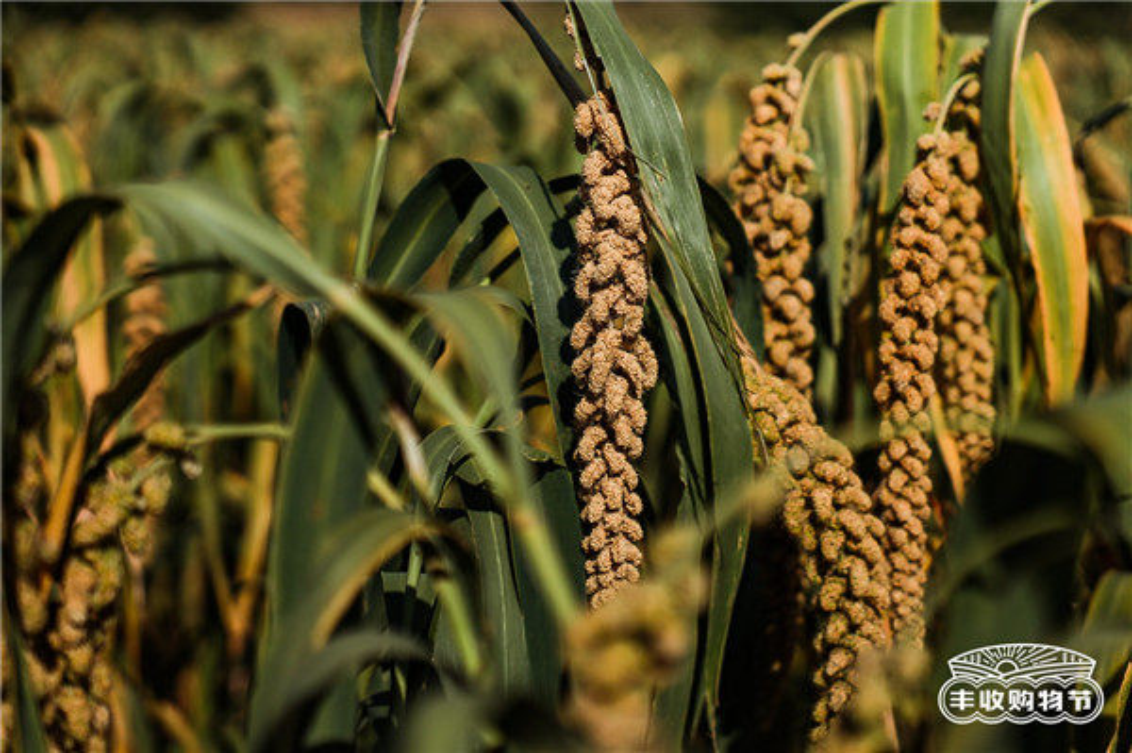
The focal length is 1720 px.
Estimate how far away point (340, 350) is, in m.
0.609
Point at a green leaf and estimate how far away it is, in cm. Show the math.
Location: (712, 468)
Endpoints: (678, 268), (712, 725)
Apparent size = sqrt((712 - 678)^2 + (725 - 268)^2) = 458 px
True size: about 18.8 cm
Distance from the camera = focal length * true size / apparent size = 1720 * 18.8 / 458 = 70.6 cm
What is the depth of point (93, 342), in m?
1.133
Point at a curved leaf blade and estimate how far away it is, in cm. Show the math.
Location: (1053, 229)
Endpoints: (1034, 55), (1068, 399)
Apparent size = sqrt((1068 - 1034)^2 + (399 - 55)^2) = 346 px
True size: about 17.8 cm
Distance from the camera = focal length * true size / apparent size = 1720 * 17.8 / 346 = 88.5 cm
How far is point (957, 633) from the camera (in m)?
0.748
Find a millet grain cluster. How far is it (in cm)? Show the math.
Location: (608, 351)
Endpoints: (604, 91), (612, 597)
Apparent size = sqrt((612 - 604)^2 + (597 - 91)^2) = 506 px
True size: about 20.0 cm
Distance from the camera = focal length * true size / apparent size = 1720 * 20.0 / 506 = 68.0 cm
